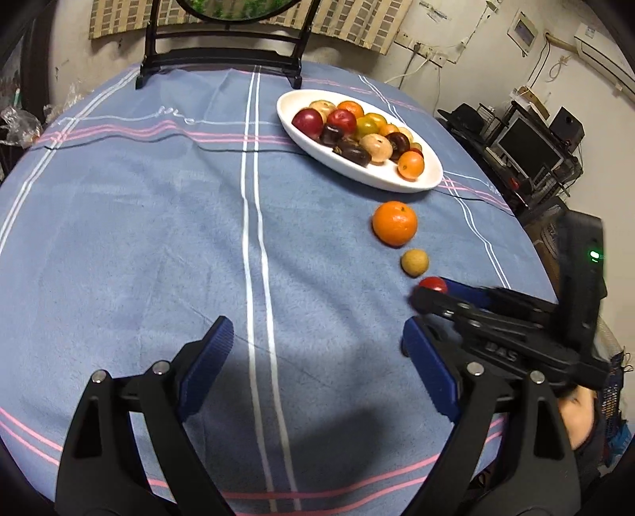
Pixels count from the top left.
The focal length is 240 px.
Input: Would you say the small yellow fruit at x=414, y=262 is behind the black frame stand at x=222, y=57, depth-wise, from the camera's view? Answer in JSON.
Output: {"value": false}
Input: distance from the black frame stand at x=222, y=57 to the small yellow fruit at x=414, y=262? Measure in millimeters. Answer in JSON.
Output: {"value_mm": 545}
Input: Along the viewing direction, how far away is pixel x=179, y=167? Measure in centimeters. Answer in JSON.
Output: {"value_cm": 18.9}
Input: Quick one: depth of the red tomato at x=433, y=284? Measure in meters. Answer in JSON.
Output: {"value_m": 0.186}
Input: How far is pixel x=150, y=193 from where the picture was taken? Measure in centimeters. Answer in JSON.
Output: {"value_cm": 17.8}
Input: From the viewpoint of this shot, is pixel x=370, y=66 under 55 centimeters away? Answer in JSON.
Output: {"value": false}
